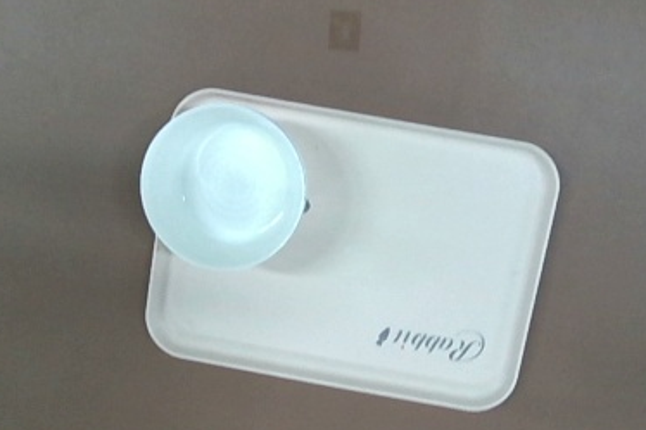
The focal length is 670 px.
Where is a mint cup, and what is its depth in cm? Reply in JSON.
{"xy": [221, 175], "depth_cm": 51.7}
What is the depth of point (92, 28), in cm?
52.6
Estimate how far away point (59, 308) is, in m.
0.559
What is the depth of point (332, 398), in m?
0.558
